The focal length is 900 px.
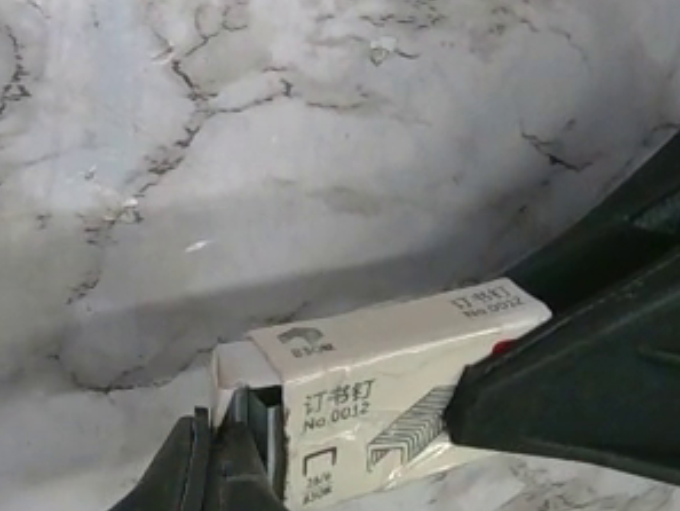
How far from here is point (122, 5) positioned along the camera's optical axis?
162 mm

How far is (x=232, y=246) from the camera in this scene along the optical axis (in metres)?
0.19

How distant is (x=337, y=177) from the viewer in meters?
0.20

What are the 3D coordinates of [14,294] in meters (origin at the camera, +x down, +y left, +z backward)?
(0.007, 0.060, -0.160)

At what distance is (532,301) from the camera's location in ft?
0.55

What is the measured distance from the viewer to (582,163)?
247 millimetres

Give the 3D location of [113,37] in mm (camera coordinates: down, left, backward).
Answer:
(-39, 41, -162)

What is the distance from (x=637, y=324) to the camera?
0.531ft

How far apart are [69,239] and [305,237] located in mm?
54

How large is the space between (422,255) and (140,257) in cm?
7.4

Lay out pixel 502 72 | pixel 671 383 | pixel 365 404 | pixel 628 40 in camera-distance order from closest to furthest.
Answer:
pixel 365 404, pixel 671 383, pixel 502 72, pixel 628 40

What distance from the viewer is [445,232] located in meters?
0.22

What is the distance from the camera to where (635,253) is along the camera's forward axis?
18.1 cm

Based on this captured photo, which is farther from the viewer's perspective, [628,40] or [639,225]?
[628,40]

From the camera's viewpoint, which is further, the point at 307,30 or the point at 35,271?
the point at 307,30

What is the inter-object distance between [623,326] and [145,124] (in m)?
0.09

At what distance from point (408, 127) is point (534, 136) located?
0.137 feet

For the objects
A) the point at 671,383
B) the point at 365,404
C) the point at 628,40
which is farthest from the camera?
the point at 628,40

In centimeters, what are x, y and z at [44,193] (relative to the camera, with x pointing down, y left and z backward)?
(-1.1, 5.4, -16.0)

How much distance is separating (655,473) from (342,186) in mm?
86

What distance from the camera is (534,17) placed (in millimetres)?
224
